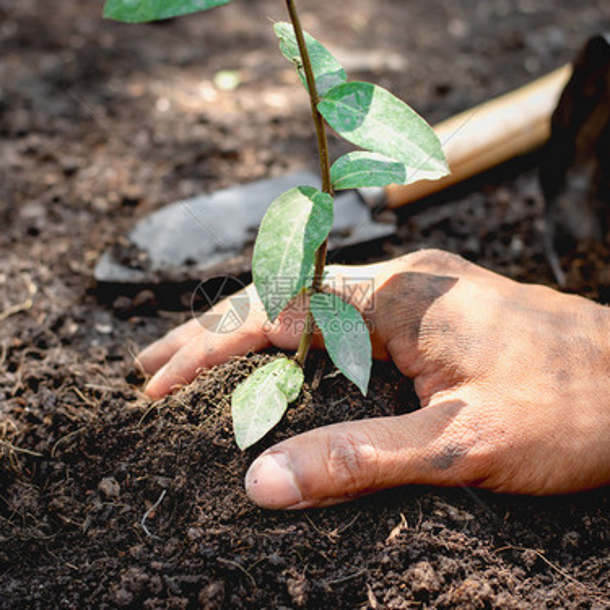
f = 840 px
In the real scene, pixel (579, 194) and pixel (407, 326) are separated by 15.0 cm, point to point.
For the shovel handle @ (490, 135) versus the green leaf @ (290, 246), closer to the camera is the green leaf.
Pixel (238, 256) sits 36.9 cm from the camera.
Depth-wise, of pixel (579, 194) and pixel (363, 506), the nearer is pixel (363, 506).
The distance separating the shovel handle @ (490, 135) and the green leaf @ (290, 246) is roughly 21.1 cm.
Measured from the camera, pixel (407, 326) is 27.4 cm away.
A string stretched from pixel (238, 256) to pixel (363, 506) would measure 14.5 cm.
